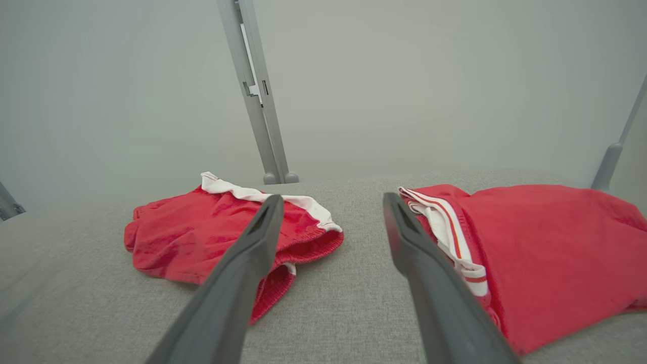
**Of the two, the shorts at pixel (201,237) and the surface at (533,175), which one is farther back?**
surface at (533,175)

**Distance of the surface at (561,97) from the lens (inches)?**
23.5

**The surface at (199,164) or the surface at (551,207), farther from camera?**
surface at (199,164)

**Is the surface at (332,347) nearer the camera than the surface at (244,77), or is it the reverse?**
surface at (332,347)

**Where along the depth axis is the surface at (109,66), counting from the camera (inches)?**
25.0

